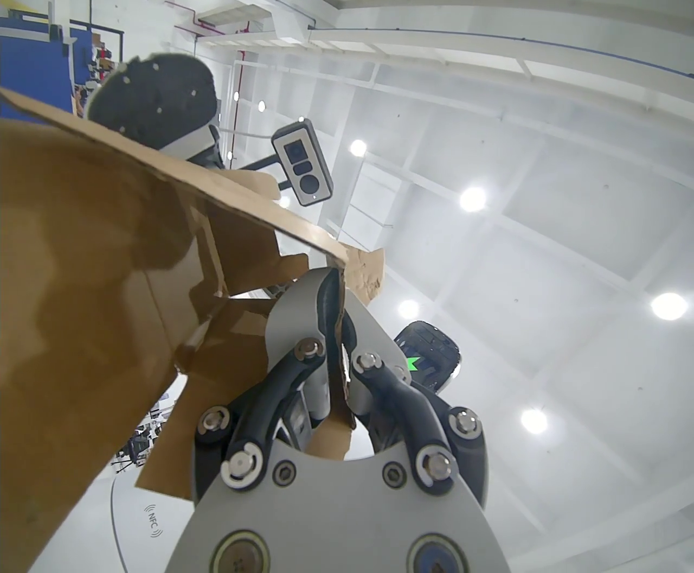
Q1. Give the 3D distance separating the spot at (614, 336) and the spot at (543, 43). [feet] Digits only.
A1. 19.7

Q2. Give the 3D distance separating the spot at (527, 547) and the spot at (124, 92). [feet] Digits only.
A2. 37.1

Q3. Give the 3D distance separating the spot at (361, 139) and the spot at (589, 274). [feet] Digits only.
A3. 24.9

